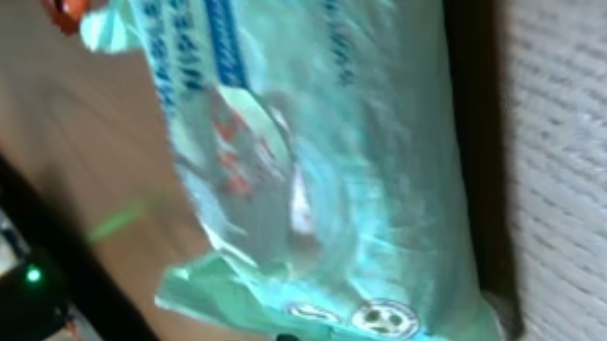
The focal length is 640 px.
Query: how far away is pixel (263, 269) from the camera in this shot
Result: It's roughly 13.1 centimeters from the lens.
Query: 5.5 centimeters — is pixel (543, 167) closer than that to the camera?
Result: No
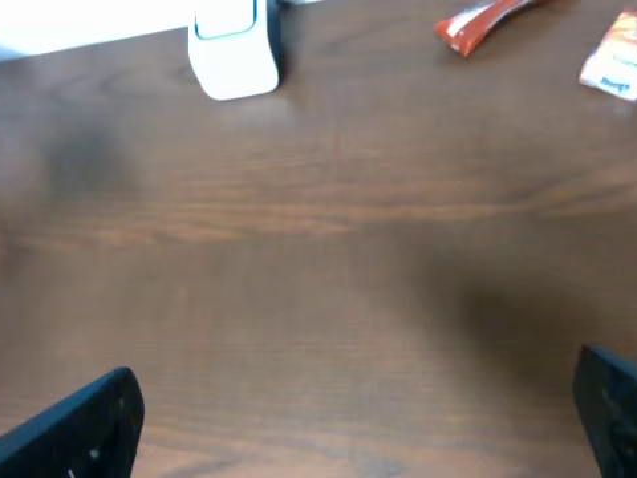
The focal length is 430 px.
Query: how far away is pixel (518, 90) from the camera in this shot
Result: It's roughly 39.6 centimeters from the lens.
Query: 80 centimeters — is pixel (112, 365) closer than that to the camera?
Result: Yes
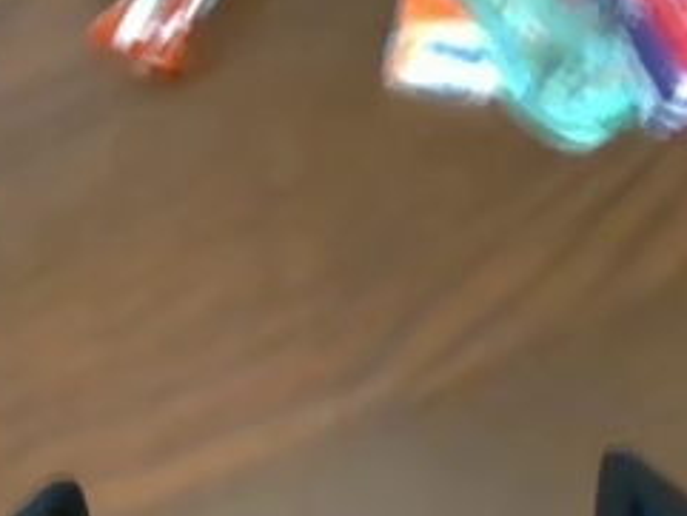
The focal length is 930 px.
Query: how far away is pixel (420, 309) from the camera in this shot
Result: It's roughly 43.5 centimeters from the lens.
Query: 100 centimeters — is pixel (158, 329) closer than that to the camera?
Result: Yes
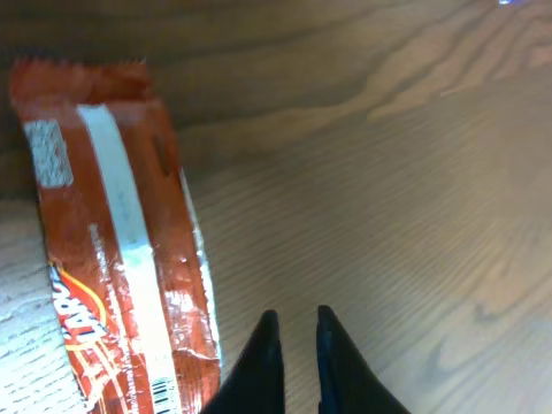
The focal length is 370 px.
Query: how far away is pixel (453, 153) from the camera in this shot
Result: It's roughly 27.5 centimeters from the lens.
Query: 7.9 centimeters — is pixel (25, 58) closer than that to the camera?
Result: No
